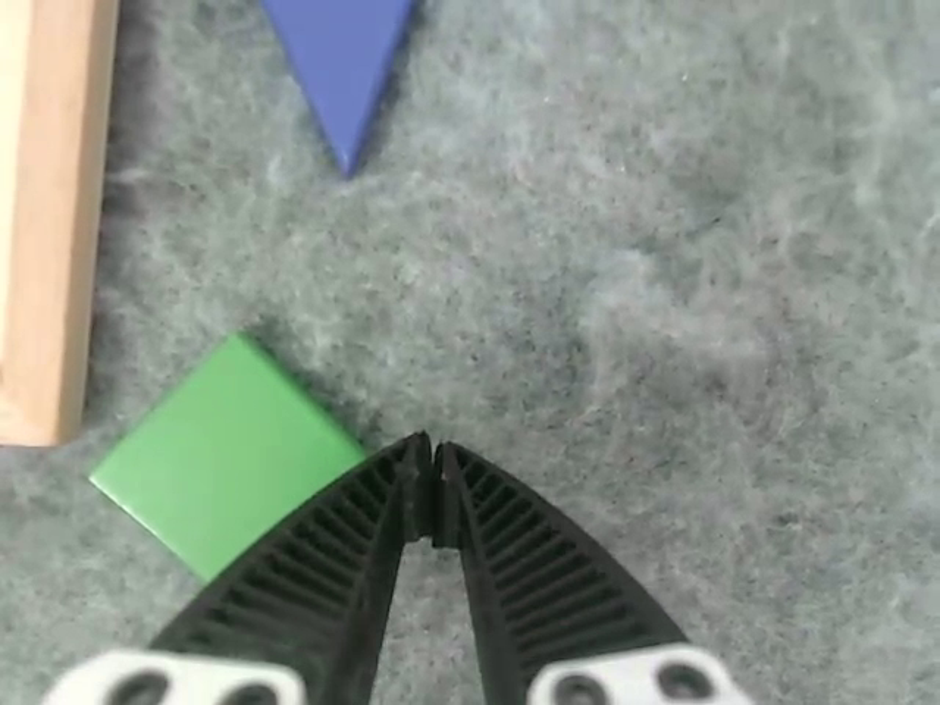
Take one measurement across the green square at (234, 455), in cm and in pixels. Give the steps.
Real size ≈ 3.4 cm
Edge pixels: (153, 534), (303, 390)
Apparent size = √((303 − 153)² + (534 − 390)²) = 208 px
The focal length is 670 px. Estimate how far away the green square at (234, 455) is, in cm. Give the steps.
Depth = focal length × real size ÷ apparent size = 670 × 3.4 ÷ 208 = 11.0 cm
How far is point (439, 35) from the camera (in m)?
0.12
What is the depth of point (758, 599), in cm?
13.9
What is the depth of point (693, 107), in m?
0.13
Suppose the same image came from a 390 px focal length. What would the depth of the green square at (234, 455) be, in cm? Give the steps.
Depth = focal length × real size ÷ apparent size = 390 × 3.4 ÷ 208 = 6.4 cm
